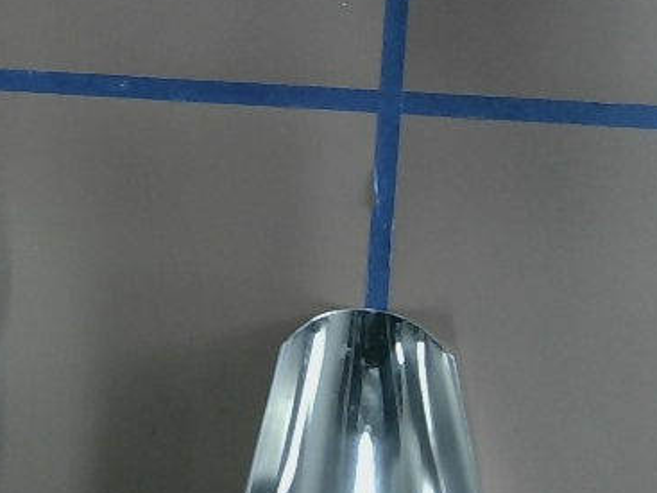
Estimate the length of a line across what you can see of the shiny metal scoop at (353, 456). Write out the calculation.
Actual size ≈ 8.9 cm
Endpoints: (255, 456), (473, 456)
Size in pixels = 473 - 255 = 218 px
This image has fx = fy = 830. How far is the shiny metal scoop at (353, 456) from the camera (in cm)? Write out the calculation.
Distance = focal length * actual size / size in pixels = 830 * 8.9 / 218 = 33.9 cm
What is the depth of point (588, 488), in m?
0.344
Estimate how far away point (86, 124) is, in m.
0.369
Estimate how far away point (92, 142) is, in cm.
36.9
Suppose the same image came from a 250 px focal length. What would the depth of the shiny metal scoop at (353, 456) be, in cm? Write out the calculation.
Distance = focal length * actual size / size in pixels = 250 * 8.9 / 218 = 10.2 cm
